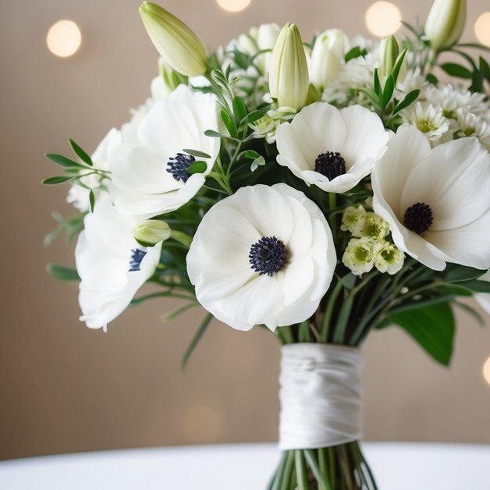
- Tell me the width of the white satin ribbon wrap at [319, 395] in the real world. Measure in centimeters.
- About 4.4 cm, judging by the image.
